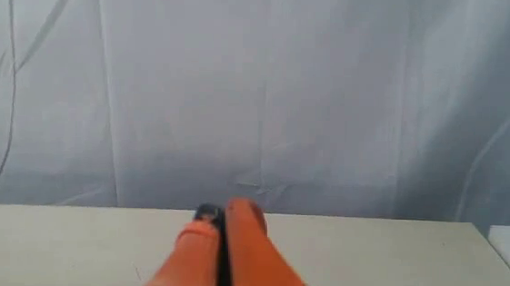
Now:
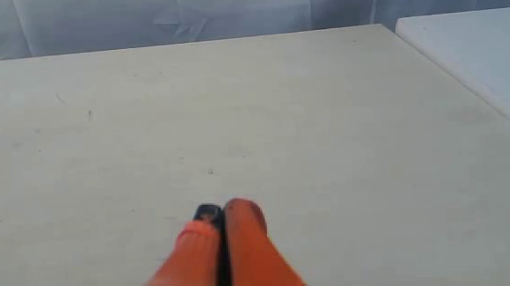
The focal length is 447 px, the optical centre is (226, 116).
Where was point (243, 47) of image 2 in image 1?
[323, 232]
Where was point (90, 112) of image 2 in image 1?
out of view
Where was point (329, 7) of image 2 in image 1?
[415, 192]
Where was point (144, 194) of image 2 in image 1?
out of view
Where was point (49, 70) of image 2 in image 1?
[132, 229]
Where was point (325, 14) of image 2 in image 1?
[410, 198]
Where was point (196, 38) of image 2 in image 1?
[274, 202]
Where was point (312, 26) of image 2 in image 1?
[394, 207]
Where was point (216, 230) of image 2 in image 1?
on the gripper
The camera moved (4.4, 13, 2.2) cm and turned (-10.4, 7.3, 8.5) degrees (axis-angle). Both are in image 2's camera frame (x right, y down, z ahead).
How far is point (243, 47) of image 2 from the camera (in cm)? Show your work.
In image 1: (323, 232)
Lens distortion: small
Without the rotation = (323, 232) rotated by (10.4, -7.3, -8.5) degrees = (272, 137)
Disparity in y = 137 − 47 = 90 px
Pixels from centre = 137 − 116 = 21 px
Depth = (focal length × move down − pixels from centre × move ahead) / disparity = (447 × 13 − 21 × 2.2) / 90 = (5811 − 46.2) / 90 = 5764.8 / 90 = 64.1 cm
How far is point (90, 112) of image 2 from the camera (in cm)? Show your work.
In image 1: out of view, so can't triangulate
Depth ≈ 51.7 cm
